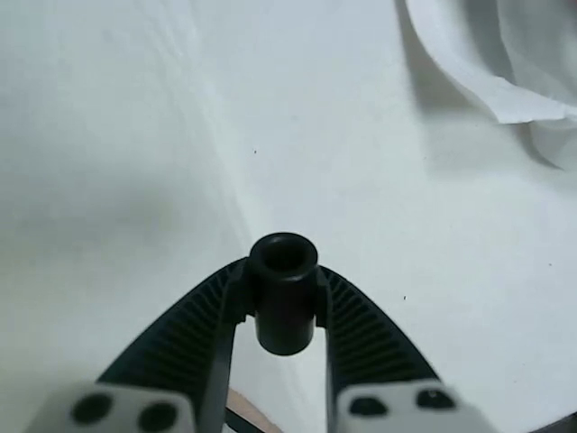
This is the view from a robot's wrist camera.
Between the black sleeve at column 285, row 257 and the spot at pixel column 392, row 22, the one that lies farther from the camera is the spot at pixel column 392, row 22.
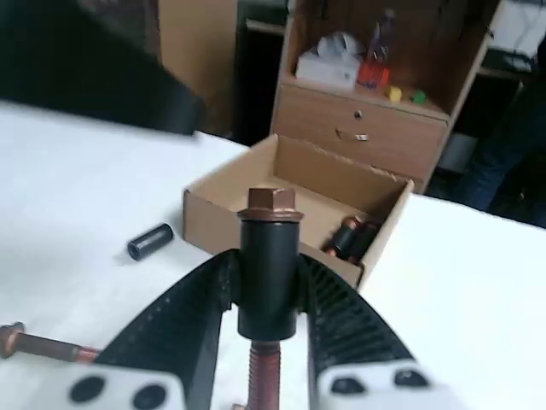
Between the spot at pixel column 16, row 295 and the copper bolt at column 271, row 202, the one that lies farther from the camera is the spot at pixel column 16, row 295.
